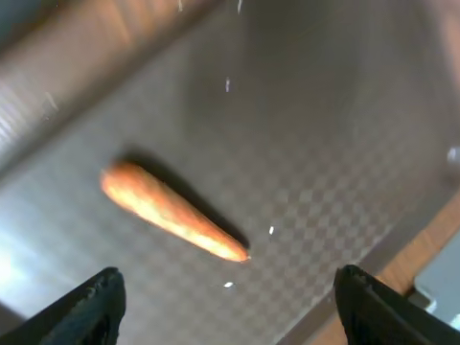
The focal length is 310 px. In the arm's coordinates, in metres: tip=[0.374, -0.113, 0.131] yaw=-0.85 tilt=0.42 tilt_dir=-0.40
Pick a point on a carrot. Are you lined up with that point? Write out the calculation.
Carrot: at (132, 187)
Where the gripper would land: (153, 172)
Error right in the picture ~ -0.014 m
Error up in the picture ~ -0.006 m
Picture right, in the arm's axes = (cos(yaw), sin(yaw)) = (cos(-0.85), sin(-0.85)) = (0.660, -0.751)
Picture up, in the arm's axes = (-sin(yaw), cos(yaw)) = (0.751, 0.660)
Move = error right * picture right + error up * picture up = -0.014 * (0.660, -0.751) + (-0.006) * (0.751, 0.660) = (-0.014, 0.007) m
Target = tip + move = (0.374, -0.113) + (-0.014, 0.007) = (0.360, -0.106) m
Length of the move = sqrt((-0.014)**2 + 0.007**2) = 0.016 m
Lined up (within 0.02 m)? 0.016 < 0.02, so yes
